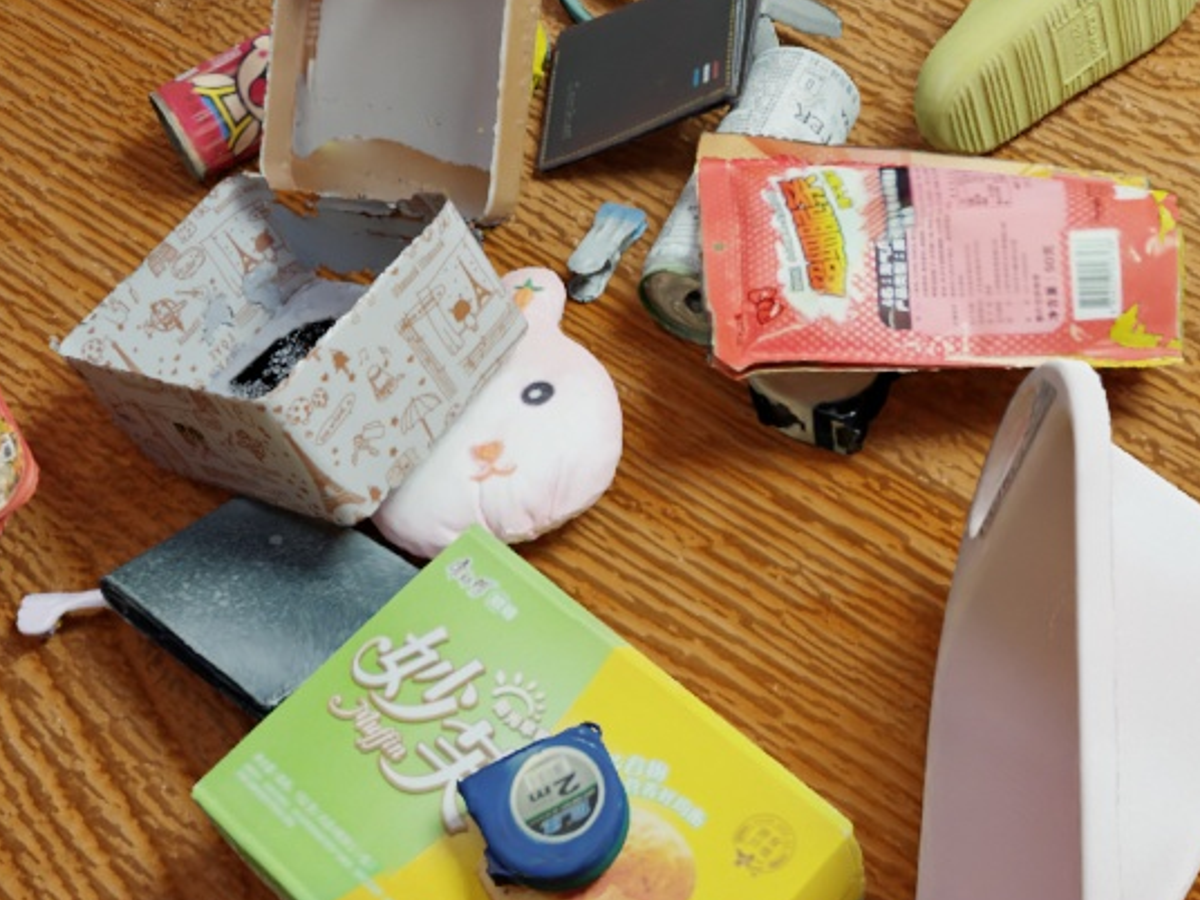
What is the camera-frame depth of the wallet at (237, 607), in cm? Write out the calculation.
Edge pixels: (204, 679), (362, 532)
Physical size across the view ≈ 9.2 cm
Size in the image = √((362 − 204)² + (679 − 532)²) = 216 px
Focal length ≈ 2050 px
Depth = focal length × physical size ÷ size in the image = 2050 × 9.2 ÷ 216 = 87.3 cm
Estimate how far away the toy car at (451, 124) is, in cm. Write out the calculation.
Edge pixels: (491, 0), (489, 225)
Physical size across the view ≈ 11.6 cm
Size in the image = √((491 − 489)² + (225 − 0)²) = 225 px
Depth = focal length × physical size ÷ size in the image = 2050 × 11.6 ÷ 225 = 105.7 cm
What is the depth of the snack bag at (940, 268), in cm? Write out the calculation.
Edge pixels: (702, 256), (1180, 244)
Physical size across the view ≈ 21.0 cm
Size in the image = √((1180 − 702)² + (256 − 244)²) = 478 px
Depth = focal length × physical size ÷ size in the image = 2050 × 21.0 ÷ 478 = 90.1 cm
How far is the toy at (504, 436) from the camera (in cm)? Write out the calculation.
Edge pixels: (554, 271), (402, 551)
Physical size across the view ≈ 14.4 cm
Size in the image = √((554 − 402)² + (551 − 271)²) = 319 px
Depth = focal length × physical size ÷ size in the image = 2050 × 14.4 ÷ 319 = 92.5 cm
